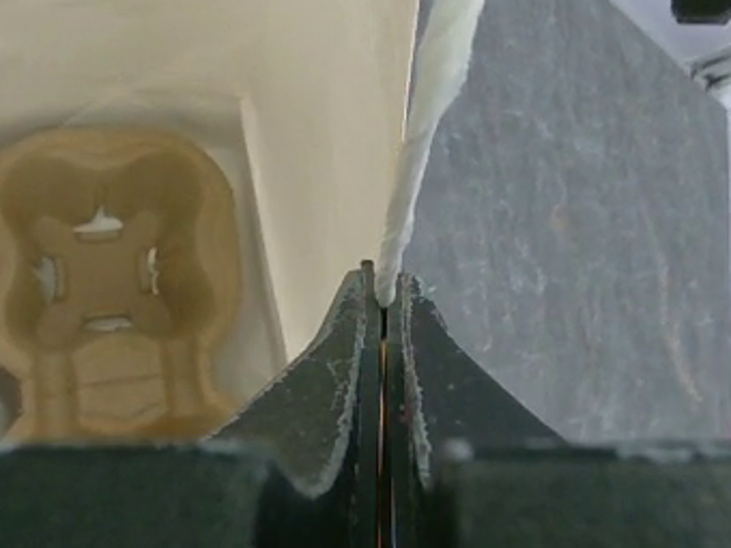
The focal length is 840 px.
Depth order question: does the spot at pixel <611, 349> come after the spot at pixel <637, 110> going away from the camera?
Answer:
No
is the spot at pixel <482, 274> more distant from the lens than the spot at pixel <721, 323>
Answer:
No
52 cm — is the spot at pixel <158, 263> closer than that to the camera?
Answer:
Yes
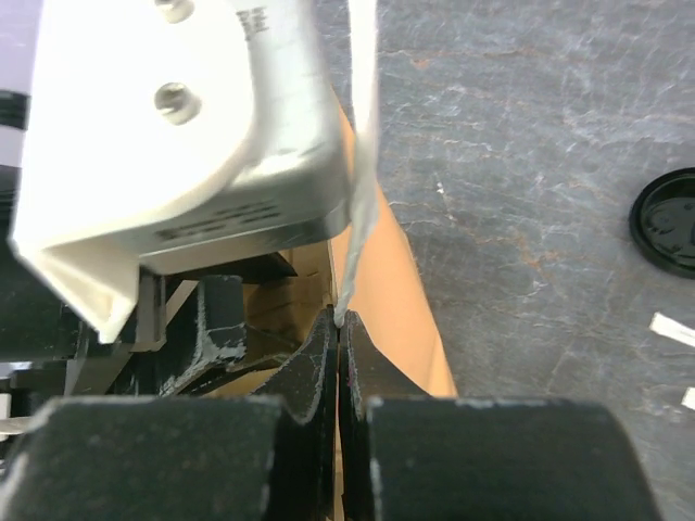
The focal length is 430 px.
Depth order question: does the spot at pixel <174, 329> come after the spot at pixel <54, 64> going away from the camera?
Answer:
Yes
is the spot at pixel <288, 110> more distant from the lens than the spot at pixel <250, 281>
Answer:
No
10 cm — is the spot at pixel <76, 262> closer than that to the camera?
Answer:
Yes
